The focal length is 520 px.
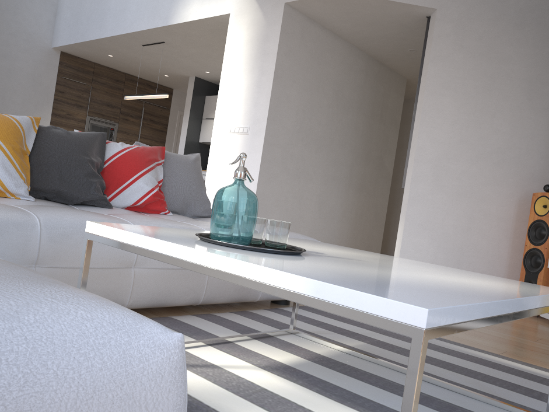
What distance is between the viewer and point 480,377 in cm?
208

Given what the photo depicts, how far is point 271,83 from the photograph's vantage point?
4.94 metres

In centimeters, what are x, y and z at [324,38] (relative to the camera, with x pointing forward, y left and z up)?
(545, -52, 175)

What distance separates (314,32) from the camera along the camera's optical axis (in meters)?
5.31

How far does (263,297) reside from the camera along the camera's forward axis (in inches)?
110

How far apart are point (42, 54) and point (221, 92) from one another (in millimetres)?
4154

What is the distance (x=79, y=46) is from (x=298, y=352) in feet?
23.2

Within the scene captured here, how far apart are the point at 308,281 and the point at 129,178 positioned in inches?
79.2

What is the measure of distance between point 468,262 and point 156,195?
3.00 metres

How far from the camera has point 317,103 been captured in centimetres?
549

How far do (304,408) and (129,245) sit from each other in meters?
0.68

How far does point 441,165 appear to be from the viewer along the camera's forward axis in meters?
4.58

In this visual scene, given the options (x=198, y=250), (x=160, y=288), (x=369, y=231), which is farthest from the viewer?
(x=369, y=231)

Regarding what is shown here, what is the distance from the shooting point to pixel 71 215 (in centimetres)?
199

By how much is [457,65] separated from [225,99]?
7.39 feet

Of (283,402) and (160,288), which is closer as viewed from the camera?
(283,402)

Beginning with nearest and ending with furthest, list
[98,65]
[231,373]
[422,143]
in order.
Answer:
[231,373], [422,143], [98,65]

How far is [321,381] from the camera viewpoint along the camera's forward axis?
68.5 inches

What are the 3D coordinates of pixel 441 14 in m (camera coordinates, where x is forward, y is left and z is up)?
(4.57, -1.47, 1.68)

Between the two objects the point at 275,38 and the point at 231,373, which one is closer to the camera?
the point at 231,373

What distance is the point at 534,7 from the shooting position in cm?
462

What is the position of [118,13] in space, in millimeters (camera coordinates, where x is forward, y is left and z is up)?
(6886, 2079, 2555)

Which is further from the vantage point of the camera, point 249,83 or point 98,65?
point 98,65
